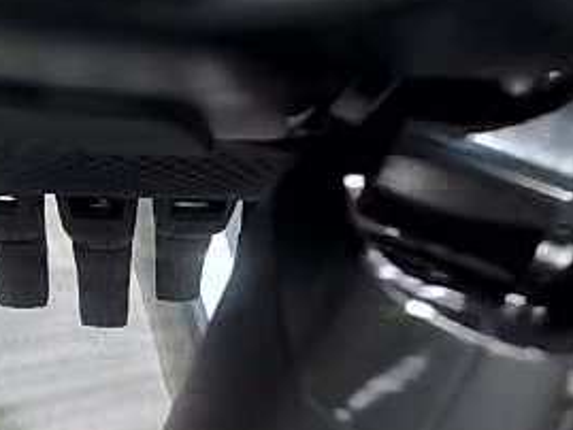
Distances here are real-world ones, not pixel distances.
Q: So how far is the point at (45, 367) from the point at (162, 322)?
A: 0.134 m
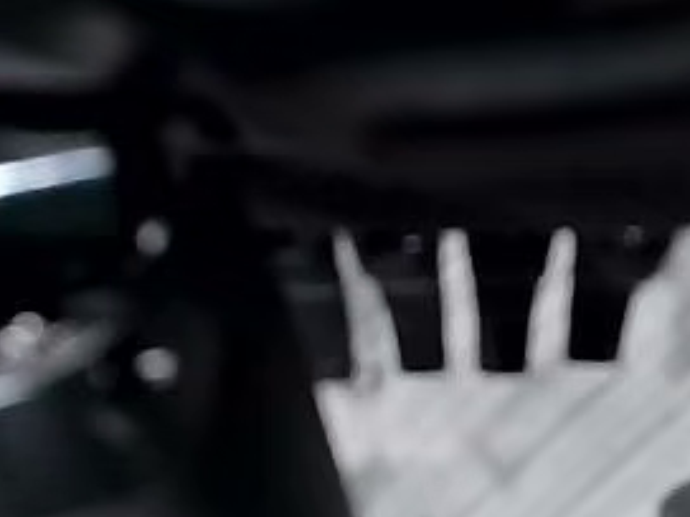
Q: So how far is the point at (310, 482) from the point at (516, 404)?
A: 0.613 m
